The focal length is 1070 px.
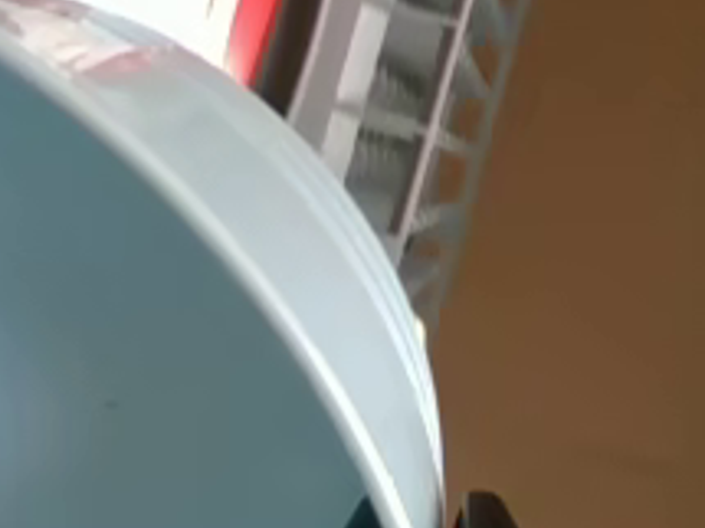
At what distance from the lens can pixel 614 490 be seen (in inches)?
42.93

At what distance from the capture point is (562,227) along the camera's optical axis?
3.502 ft

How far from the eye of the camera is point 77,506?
142 millimetres

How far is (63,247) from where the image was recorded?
13.2 centimetres

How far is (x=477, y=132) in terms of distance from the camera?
3.275ft

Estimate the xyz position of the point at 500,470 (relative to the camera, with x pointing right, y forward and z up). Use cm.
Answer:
(15.4, 110.8, -21.0)

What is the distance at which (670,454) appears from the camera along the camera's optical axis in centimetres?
107.7

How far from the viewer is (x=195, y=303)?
127 millimetres

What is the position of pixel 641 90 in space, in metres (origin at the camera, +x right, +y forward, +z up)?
(0.289, 1.035, 0.174)

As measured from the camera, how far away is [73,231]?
0.424ft

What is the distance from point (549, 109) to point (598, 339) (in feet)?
0.78

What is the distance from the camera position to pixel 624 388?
1.08m

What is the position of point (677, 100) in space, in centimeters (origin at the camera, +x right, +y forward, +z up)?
(32.5, 103.0, 16.3)
